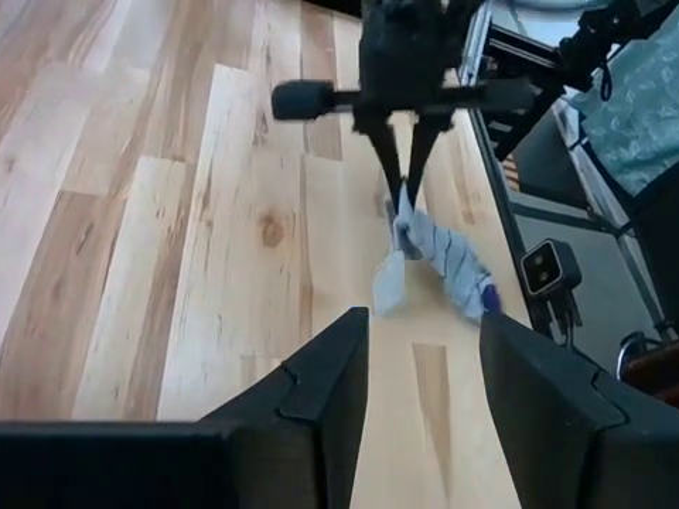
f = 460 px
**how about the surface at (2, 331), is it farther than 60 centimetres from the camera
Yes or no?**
No

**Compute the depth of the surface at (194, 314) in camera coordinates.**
0.335 metres

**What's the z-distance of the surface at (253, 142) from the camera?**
0.448 metres

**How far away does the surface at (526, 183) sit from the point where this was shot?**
2.434 metres

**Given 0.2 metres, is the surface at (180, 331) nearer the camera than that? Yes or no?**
No

